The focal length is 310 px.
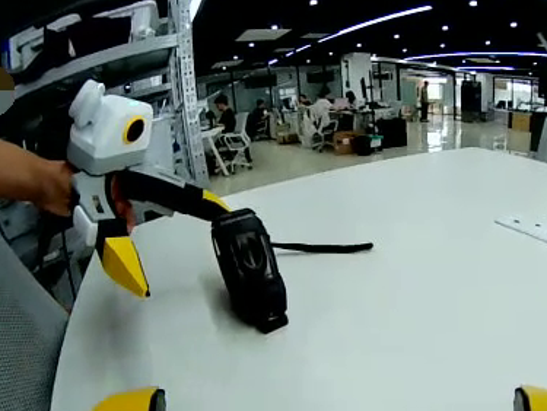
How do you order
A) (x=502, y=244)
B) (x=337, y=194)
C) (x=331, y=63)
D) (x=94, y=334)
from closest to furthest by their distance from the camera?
1. (x=94, y=334)
2. (x=502, y=244)
3. (x=337, y=194)
4. (x=331, y=63)

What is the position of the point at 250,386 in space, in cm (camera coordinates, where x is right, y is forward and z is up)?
(-2.2, 18.8, -12.3)

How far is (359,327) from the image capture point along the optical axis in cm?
22.5

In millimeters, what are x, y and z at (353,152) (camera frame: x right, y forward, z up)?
(1274, 4868, 887)

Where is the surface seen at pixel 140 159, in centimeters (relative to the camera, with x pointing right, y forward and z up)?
(-14.0, 30.1, 5.1)

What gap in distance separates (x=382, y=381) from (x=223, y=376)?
11.5 centimetres

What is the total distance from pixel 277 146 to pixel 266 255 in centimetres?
606.1

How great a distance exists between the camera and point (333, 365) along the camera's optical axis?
0.193m

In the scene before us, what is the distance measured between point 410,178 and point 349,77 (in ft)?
19.254

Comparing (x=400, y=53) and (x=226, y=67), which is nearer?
(x=400, y=53)

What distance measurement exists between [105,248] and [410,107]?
617.3 centimetres

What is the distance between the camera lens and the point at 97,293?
355 mm

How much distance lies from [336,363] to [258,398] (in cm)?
6.1

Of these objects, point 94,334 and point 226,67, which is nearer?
point 94,334

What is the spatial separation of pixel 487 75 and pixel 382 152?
120.82 inches

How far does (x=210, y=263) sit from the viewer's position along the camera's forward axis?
0.378 metres

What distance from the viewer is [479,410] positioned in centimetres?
12.3

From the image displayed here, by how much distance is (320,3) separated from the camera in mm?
4296

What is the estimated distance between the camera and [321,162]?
4460mm

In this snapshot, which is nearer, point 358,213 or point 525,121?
point 358,213

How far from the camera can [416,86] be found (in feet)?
17.537

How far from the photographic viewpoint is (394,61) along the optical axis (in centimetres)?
542.4

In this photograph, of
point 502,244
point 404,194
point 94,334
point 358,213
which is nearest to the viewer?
point 94,334
